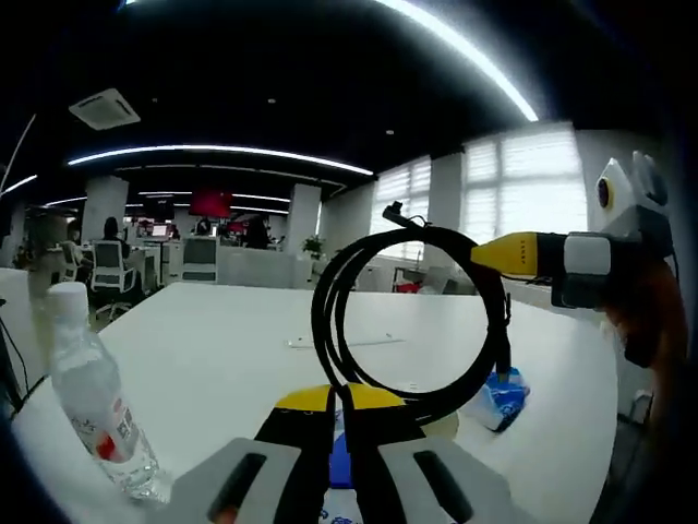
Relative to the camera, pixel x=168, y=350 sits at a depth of 12.6 inches.
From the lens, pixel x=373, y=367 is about 16.0 inches away.
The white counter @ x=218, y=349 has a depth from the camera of 14.9 inches.
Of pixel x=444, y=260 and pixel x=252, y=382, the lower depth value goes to pixel x=252, y=382.
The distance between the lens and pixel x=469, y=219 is 102.9 inches.
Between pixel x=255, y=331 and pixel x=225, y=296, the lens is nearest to pixel x=255, y=331.
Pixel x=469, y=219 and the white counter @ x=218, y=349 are 119.8 inches apart.
